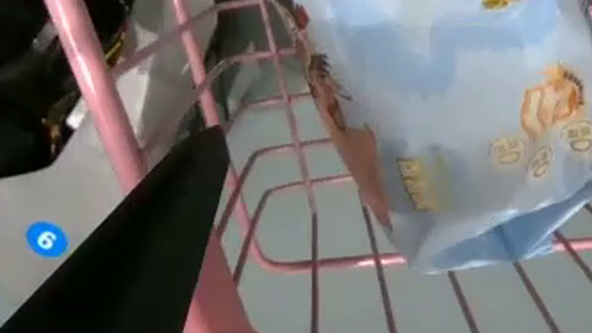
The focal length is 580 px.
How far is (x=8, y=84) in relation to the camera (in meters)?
0.85

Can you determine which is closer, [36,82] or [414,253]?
[414,253]

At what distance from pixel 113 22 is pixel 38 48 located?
9.5cm

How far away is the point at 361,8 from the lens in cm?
13.8

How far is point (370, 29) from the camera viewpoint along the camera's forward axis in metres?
0.14

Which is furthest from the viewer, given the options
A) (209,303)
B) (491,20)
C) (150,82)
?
(150,82)

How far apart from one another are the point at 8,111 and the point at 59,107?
7.9cm

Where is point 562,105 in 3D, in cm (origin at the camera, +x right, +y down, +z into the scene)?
(7.0, -1.6, 14.2)

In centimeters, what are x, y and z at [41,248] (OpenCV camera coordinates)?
(-32.2, 10.7, 82.2)

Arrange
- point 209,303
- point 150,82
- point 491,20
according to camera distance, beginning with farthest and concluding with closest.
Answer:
point 150,82 → point 209,303 → point 491,20

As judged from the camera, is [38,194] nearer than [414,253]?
No

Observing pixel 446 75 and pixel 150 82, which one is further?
pixel 150 82

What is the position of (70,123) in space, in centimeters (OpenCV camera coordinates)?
(-29.7, -5.8, 84.9)

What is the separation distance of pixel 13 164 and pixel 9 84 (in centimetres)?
12.3

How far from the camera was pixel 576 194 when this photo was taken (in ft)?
0.51

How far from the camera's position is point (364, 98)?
149mm

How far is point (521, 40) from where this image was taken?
0.442 ft

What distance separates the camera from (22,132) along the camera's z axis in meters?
0.91

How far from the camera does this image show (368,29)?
0.14m

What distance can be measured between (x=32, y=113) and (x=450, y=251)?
0.85 meters

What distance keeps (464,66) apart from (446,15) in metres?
0.01

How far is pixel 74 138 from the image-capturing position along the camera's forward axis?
0.76 m

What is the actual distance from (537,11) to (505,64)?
0.01 metres
